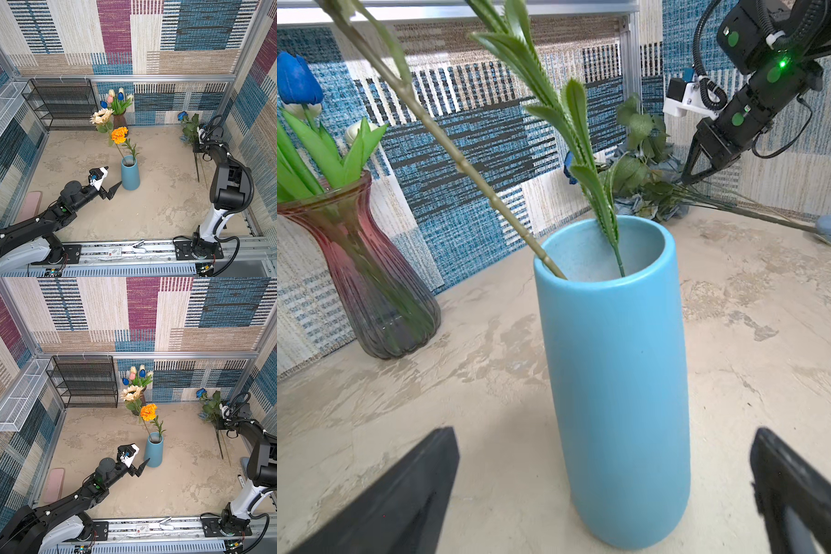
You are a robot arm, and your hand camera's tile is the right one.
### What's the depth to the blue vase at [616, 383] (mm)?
145 mm.

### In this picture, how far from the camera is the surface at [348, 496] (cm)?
32.6 cm.

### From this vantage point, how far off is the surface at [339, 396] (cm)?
43.6 cm.

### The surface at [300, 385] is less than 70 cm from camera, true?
Yes.

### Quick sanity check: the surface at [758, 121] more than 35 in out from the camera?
No.

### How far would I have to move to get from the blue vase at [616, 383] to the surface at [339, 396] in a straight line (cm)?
42.2 cm.

